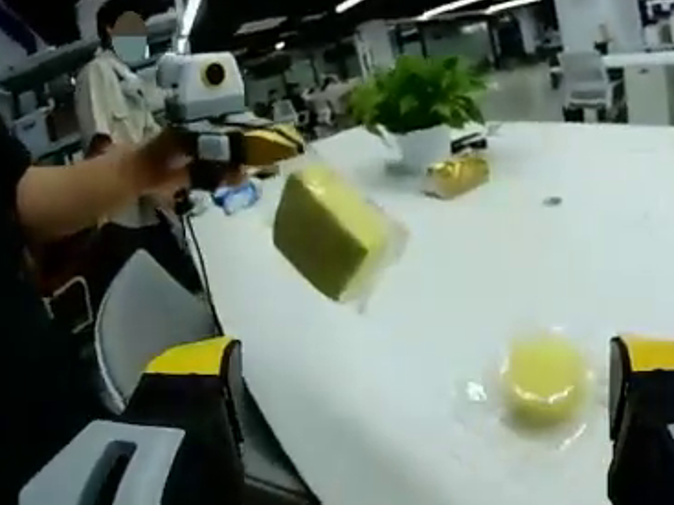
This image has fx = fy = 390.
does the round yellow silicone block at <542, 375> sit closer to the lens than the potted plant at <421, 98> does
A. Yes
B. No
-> A.
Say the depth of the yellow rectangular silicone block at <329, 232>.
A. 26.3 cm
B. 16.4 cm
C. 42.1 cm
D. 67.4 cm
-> A.
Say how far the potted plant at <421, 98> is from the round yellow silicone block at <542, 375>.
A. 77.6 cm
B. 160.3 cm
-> A.
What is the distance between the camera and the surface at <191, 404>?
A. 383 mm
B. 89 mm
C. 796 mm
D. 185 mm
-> B.
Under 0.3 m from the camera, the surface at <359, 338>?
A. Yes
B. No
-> B.
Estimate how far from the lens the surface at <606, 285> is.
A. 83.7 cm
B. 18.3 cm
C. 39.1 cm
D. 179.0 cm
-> C.
